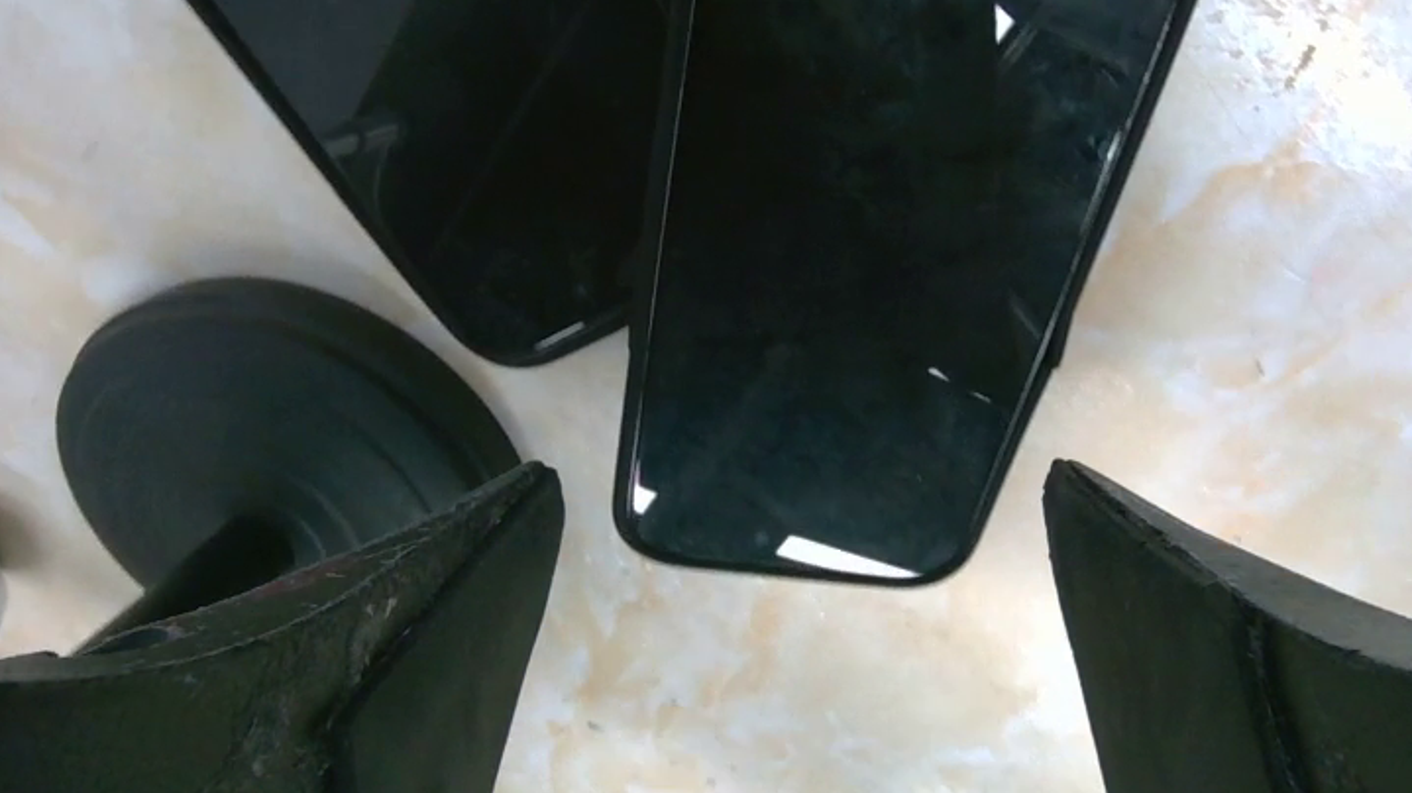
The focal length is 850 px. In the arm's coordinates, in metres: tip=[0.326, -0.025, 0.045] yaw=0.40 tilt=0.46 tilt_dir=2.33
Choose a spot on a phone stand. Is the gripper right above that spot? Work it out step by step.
Phone stand: at (228, 391)
Spot straight below the gripper: (818, 438)
Offset right in the image: about -0.125 m
Offset up in the image: about 0.003 m
Image right, in the arm's axes = (cos(yaw), sin(yaw)) = (cos(0.40), sin(0.40)) = (0.921, 0.389)
Image up, in the arm's axes = (-sin(yaw), cos(yaw)) = (-0.389, 0.921)
Move = offset right * image right + offset up * image up = -0.125 * (0.921, 0.389) + 0.003 * (-0.389, 0.921) = (-0.116, -0.046) m
Goal = tip + move = (0.326, -0.025) + (-0.116, -0.046) = (0.210, -0.071) m
Length of the move = sqrt((-0.116)^2 + (-0.046)^2) = 0.125 m
Lined up (within 0.02 m)? 0.125 >= 0.02, so no
